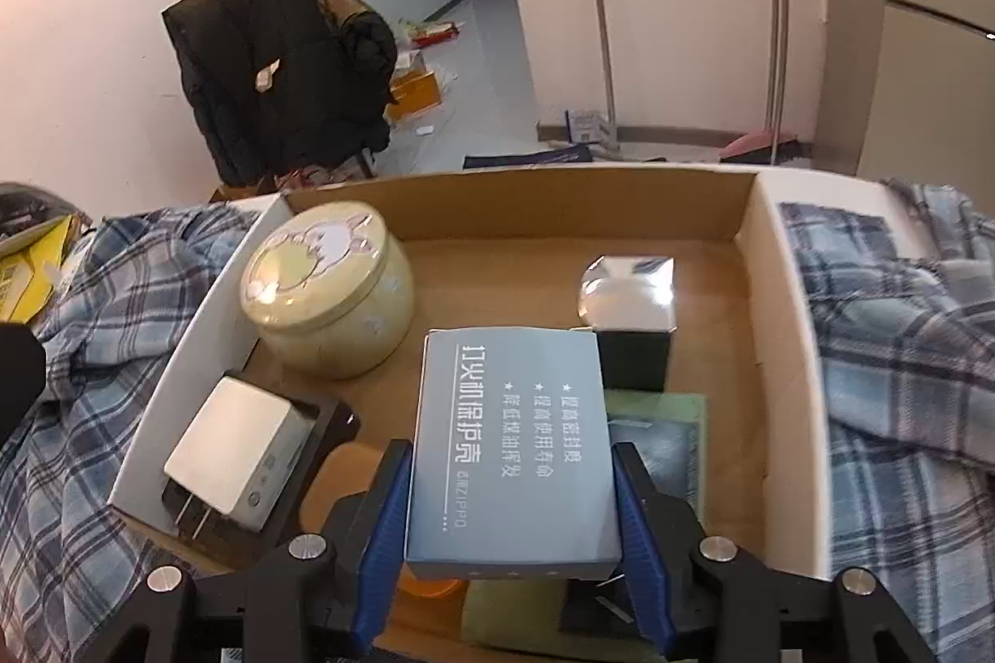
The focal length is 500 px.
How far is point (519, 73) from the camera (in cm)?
213.9
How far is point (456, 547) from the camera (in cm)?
9.5
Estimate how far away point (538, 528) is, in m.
0.097
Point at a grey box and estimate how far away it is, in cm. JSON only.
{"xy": [510, 495], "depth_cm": 10.1}
